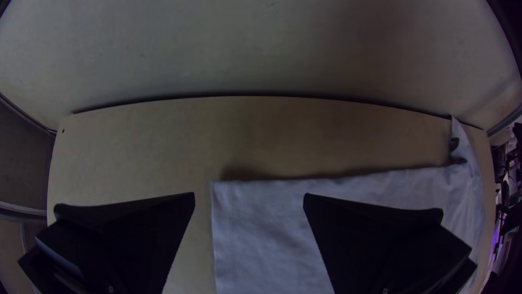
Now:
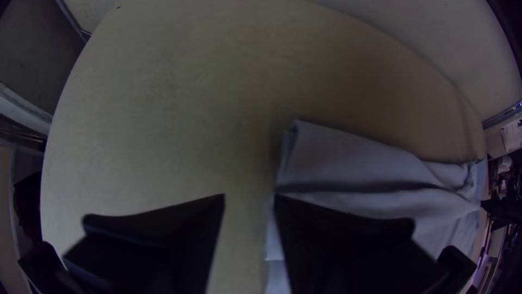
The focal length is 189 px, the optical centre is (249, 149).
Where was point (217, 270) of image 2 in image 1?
out of view
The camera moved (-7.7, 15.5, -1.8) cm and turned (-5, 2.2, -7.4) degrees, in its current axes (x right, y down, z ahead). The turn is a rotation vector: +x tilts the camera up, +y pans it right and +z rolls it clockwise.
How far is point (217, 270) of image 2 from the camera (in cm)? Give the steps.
Same point in image 1: out of view, so can't triangulate
Estimated depth ~ 13.6 cm
